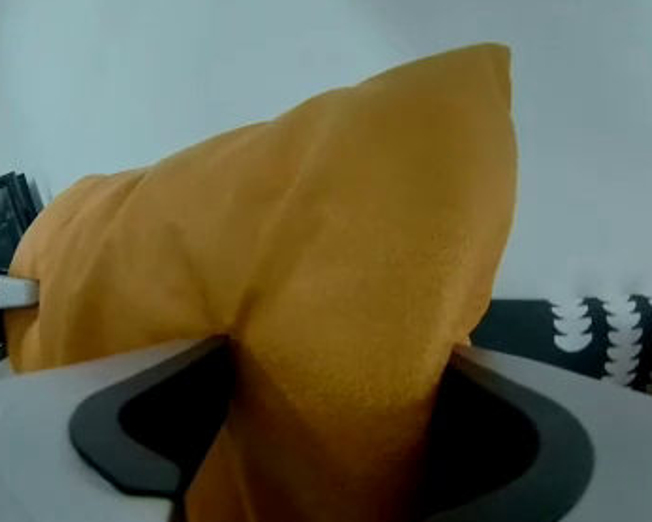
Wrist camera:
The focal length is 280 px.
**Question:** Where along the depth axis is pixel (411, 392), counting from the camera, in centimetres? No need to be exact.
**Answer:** 7 cm.

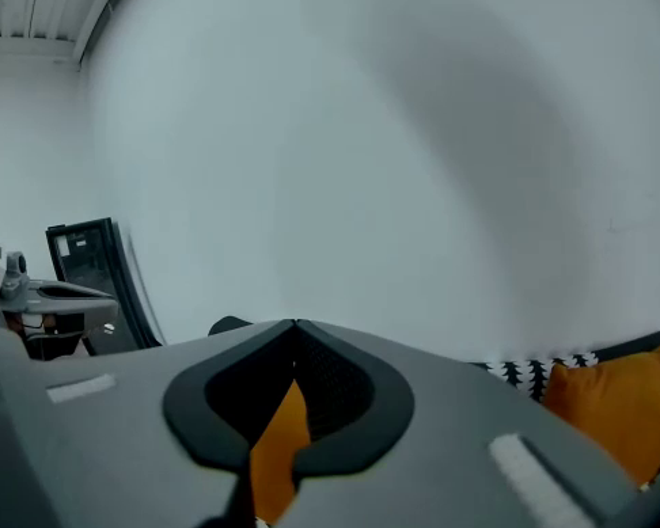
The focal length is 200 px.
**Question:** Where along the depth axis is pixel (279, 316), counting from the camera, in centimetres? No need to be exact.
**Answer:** 56 cm.

